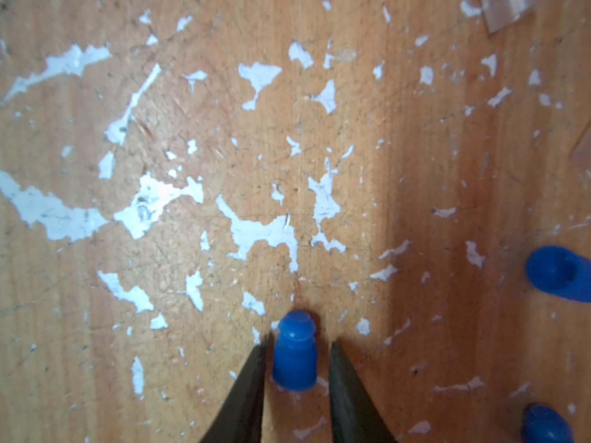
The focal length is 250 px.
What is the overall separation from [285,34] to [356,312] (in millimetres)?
96

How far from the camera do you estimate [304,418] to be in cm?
10.5

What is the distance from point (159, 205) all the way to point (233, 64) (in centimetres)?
5.2

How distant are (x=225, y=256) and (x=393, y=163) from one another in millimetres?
69

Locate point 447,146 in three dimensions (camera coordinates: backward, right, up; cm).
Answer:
(-8.9, 5.5, 2.5)

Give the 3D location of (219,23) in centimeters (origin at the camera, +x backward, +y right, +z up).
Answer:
(-8.0, -2.5, 6.0)

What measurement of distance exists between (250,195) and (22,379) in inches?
4.40

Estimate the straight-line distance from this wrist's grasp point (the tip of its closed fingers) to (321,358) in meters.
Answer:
0.010

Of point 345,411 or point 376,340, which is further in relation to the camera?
point 376,340

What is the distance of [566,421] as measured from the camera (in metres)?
0.110

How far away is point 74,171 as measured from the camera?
86mm

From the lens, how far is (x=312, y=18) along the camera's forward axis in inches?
3.16

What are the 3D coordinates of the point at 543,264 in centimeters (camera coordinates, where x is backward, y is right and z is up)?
(-9.1, 9.2, -1.5)

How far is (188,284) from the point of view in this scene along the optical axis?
0.309 ft

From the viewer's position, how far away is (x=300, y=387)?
8.8 centimetres

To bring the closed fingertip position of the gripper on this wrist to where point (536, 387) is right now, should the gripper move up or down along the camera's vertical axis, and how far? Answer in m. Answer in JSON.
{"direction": "down", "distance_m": 0.018}

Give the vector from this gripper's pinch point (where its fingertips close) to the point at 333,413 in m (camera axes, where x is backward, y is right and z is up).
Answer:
(0.006, 0.012, -0.015)

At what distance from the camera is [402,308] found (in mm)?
98

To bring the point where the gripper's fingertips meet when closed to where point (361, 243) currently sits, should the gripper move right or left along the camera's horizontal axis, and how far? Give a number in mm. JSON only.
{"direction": "right", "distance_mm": 23}

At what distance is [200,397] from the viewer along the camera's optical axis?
10.2 cm

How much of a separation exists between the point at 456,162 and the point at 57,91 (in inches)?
5.49

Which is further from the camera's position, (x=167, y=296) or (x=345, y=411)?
(x=167, y=296)

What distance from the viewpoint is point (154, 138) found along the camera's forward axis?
8.5 cm

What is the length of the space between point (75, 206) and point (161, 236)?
0.101 feet
